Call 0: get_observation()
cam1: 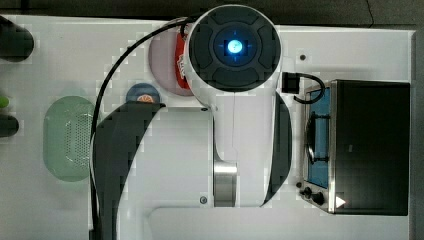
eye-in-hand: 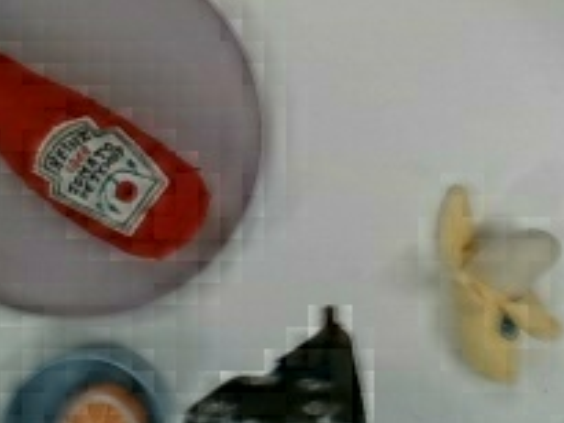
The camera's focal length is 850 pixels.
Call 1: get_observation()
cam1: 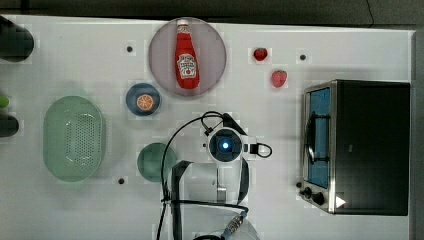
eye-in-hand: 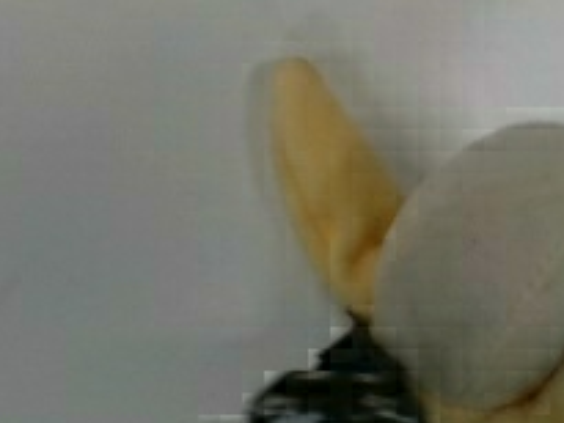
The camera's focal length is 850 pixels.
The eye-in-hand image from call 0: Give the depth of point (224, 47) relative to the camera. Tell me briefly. 56.9 cm from the camera.
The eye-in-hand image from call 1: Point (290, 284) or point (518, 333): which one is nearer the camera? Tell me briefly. It looks like point (518, 333) is nearer.
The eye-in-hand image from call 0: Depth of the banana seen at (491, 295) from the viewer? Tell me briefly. That's 56.3 cm.
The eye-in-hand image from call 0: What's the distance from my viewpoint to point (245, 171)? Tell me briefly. Around 57.0 cm.
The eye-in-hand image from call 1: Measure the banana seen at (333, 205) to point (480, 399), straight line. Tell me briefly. My estimate is 5.0 cm.
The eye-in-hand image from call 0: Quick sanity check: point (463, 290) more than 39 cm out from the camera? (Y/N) Y
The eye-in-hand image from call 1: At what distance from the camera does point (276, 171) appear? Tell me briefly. Roughly 17.9 cm from the viewpoint.
